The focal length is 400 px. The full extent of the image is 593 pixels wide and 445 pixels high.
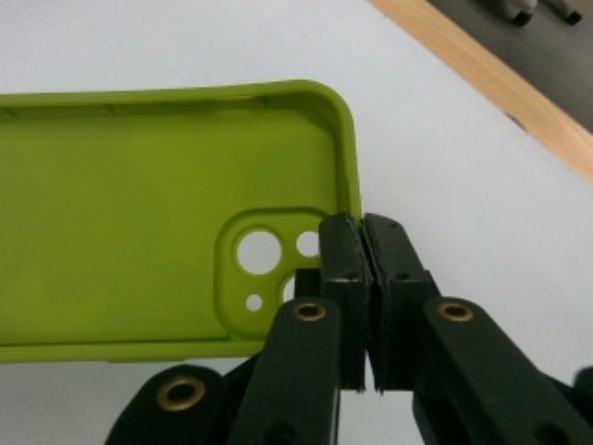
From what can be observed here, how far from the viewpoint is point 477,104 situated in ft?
1.05

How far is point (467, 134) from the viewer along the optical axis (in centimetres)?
30.4

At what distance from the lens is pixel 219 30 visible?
286 mm

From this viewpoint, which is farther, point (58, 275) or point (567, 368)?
point (567, 368)

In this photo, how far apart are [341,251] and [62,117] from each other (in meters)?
0.08

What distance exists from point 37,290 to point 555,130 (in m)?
0.42

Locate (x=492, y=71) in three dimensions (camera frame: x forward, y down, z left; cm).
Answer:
(38.4, -14.9, -19.3)

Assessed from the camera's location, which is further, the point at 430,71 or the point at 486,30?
the point at 486,30

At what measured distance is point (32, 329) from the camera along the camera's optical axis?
9.9 cm

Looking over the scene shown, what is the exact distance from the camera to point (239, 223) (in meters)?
0.10

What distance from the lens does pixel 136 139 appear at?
106 millimetres

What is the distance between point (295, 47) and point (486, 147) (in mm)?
164

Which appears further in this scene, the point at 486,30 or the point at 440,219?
the point at 486,30

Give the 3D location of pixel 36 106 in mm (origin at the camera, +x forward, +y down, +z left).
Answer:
(104, -29, 65)

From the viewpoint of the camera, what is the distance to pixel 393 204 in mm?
259

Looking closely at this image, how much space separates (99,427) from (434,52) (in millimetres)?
384

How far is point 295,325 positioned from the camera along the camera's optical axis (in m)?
0.06
